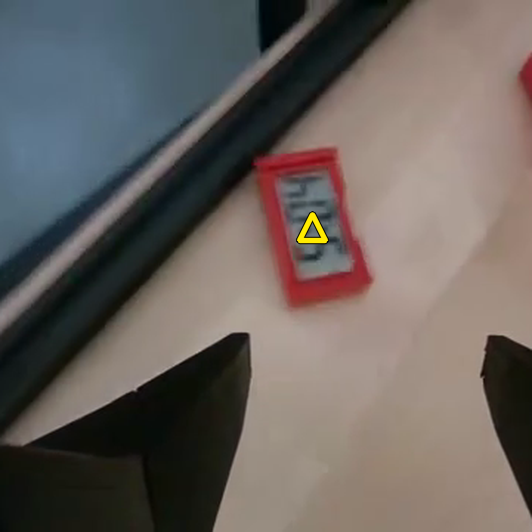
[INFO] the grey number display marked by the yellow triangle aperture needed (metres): 0.020
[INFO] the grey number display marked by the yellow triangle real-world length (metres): 0.044
